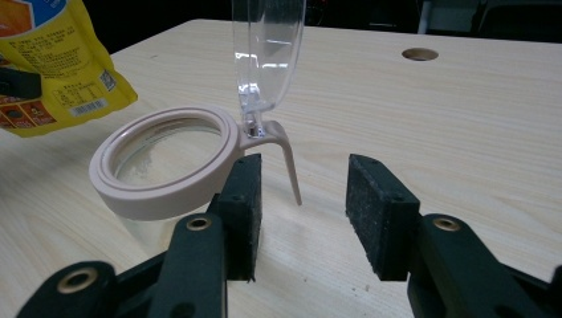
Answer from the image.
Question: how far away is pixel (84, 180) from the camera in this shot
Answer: 29 centimetres.

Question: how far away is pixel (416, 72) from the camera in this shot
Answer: 38 centimetres.

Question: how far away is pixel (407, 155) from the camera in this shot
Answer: 26 centimetres.

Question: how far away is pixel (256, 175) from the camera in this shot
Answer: 9 centimetres.

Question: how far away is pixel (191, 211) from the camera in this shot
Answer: 14 centimetres.

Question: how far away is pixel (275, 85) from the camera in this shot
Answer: 11 centimetres.

